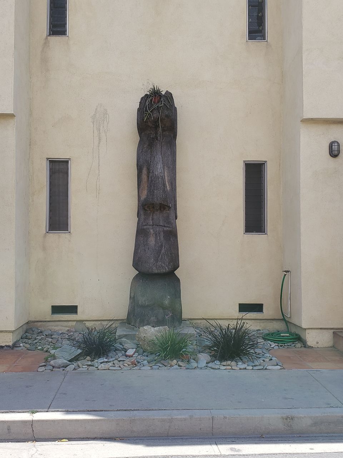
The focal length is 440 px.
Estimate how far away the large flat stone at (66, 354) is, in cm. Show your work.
Endpoints: (55, 350), (79, 355)
Physical size ≈ 32.8 cm
Size in pixels = √((79 − 55)² + (355 − 350)²) = 25 px
Depth = focal length × physical size / size in pixels = 440 × 32.8 / 25 = 577.3 cm
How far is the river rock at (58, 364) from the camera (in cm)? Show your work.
Endpoints: (49, 364), (70, 362)
Physical size ≈ 26.0 cm
Size in pixels = √((70 − 49)² + (364 − 362)²) = 21 px
Depth = focal length × physical size / size in pixels = 440 × 26.0 / 21 = 544.8 cm
